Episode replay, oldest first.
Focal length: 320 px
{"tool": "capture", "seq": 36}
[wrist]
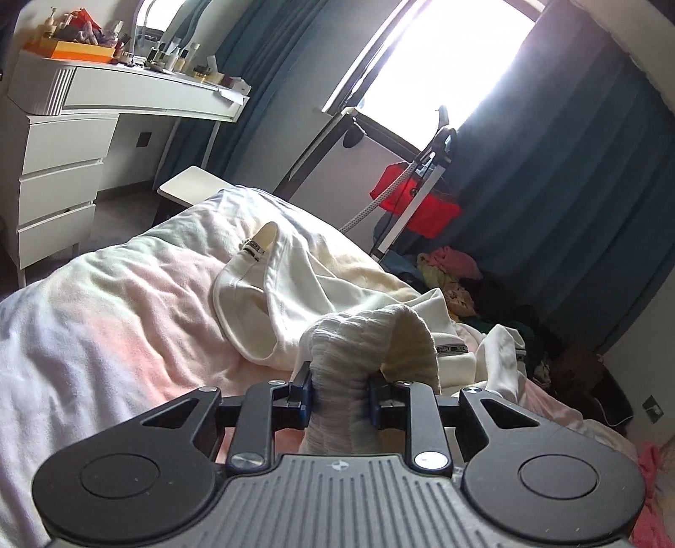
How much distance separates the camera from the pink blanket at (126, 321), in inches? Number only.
8.4
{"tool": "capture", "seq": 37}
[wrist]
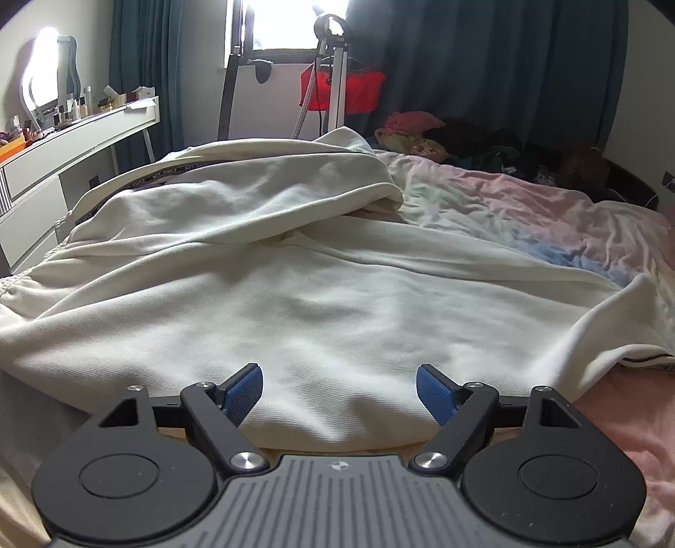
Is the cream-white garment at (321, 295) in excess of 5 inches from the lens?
Yes
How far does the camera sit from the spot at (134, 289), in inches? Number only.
9.3
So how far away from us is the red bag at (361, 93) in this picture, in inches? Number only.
43.7
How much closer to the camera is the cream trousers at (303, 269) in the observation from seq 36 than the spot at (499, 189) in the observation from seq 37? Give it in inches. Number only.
6.2
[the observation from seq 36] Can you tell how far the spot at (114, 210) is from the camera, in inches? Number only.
51.3
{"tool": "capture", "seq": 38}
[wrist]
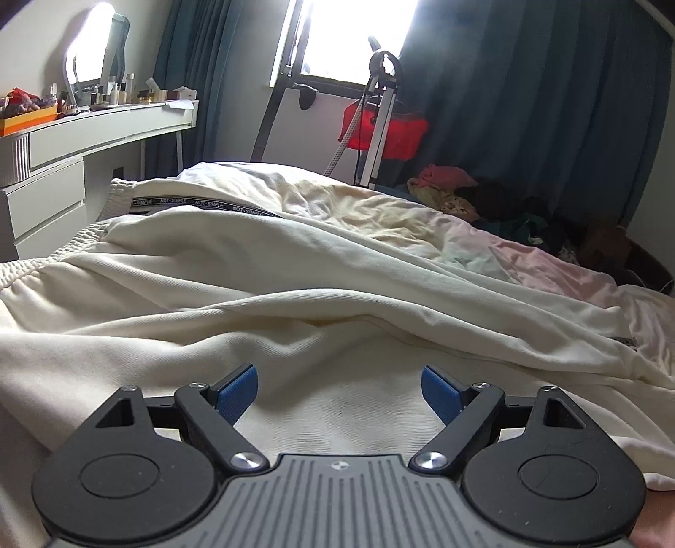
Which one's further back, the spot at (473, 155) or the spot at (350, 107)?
spot at (473, 155)
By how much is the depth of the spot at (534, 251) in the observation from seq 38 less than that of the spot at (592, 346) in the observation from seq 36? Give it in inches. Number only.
40.2
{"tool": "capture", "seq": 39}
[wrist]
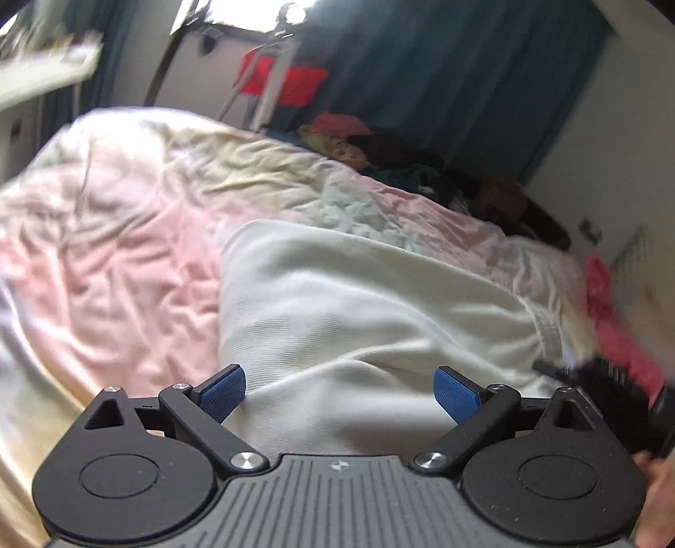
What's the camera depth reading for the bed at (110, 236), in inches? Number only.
9.7
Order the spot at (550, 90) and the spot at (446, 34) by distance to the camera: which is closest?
spot at (446, 34)
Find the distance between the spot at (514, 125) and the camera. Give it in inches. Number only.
62.1
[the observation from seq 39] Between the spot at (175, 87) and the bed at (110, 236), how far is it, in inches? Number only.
61.5
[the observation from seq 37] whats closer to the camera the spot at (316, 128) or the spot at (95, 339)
spot at (95, 339)
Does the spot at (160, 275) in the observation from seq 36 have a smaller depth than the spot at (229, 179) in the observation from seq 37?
Yes
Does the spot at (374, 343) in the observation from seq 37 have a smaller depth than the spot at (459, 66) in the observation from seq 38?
Yes
